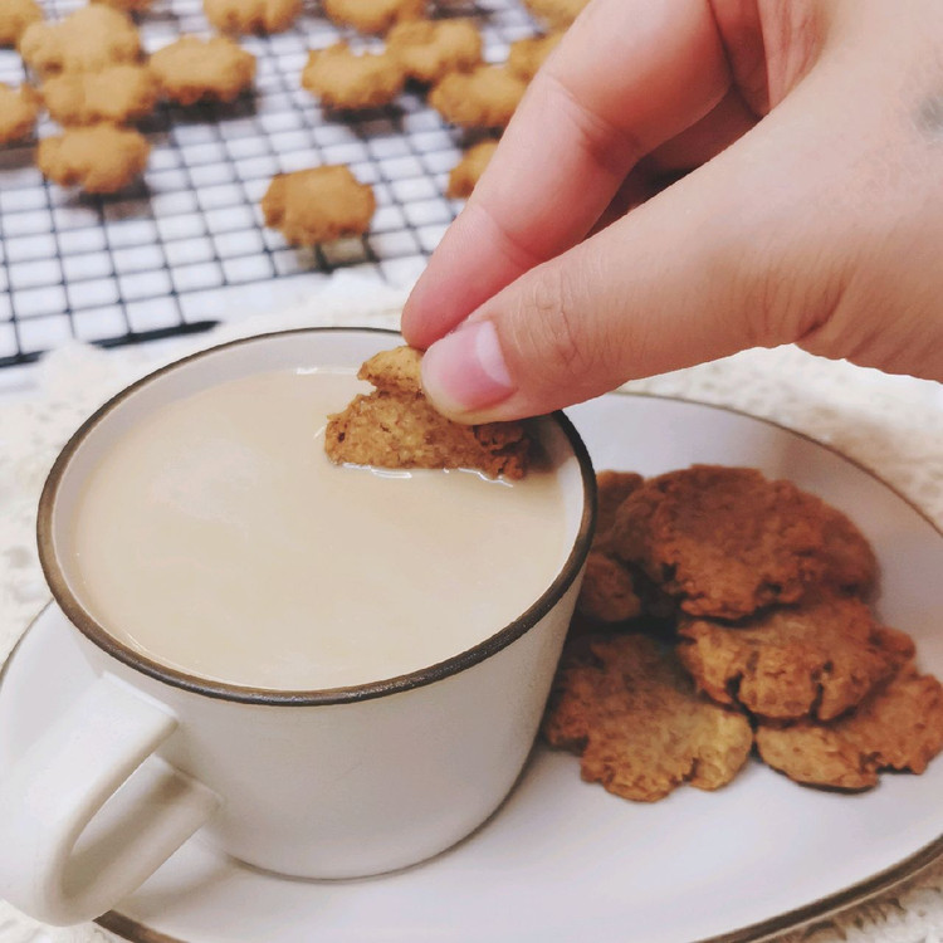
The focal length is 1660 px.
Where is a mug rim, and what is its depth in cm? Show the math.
Position in the image: (297, 695)
Edge pixels: (40, 552), (568, 586)
Size in pixels = sqrt((568 - 40)^2 + (586 - 552)^2) = 529 px
Real size: about 7.4 cm
Distance = focal length * real size / size in pixels = 1660 * 7.4 / 529 = 23.2 cm
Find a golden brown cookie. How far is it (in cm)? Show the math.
Position in the image: (729, 538)
Edge pixels: (616, 526), (868, 551)
Size in pixels = sqrt((868 - 616)^2 + (551 - 526)^2) = 253 px
Real size: about 4.3 cm
Distance = focal length * real size / size in pixels = 1660 * 4.3 / 253 = 28.2 cm
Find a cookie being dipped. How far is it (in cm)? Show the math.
Position in the image: (418, 428)
Edge pixels: (347, 408), (528, 458)
Size in pixels = sqrt((528 - 347)^2 + (458 - 408)^2) = 188 px
Real size: about 3.1 cm
Distance = focal length * real size / size in pixels = 1660 * 3.1 / 188 = 27.4 cm
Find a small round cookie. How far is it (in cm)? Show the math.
Position in the image: (794, 658)
Edge pixels: (683, 663), (912, 653)
Size in pixels = sqrt((912 - 683)^2 + (663 - 653)^2) = 229 px
Real size: about 3.8 cm
Distance = focal length * real size / size in pixels = 1660 * 3.8 / 229 = 27.5 cm
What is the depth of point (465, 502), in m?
0.270
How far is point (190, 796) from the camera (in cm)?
24.6
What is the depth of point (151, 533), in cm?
26.3
